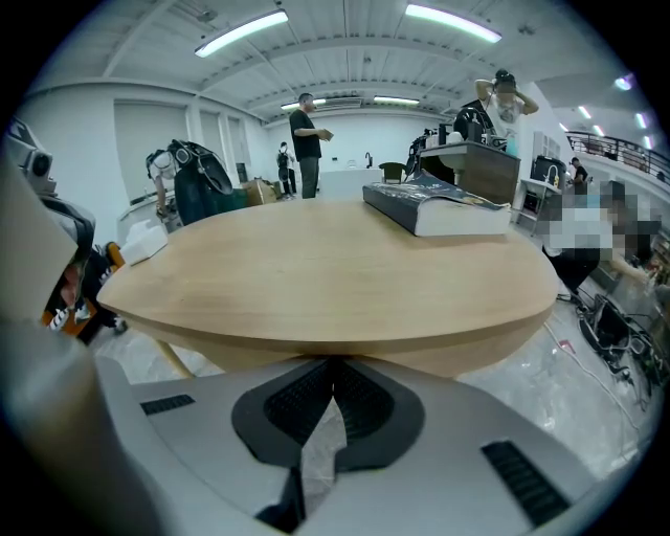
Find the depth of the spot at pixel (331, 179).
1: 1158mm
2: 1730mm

2

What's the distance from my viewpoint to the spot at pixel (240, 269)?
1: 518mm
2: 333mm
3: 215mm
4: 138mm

4

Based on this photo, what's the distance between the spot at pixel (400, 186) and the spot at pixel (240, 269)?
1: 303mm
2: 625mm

1

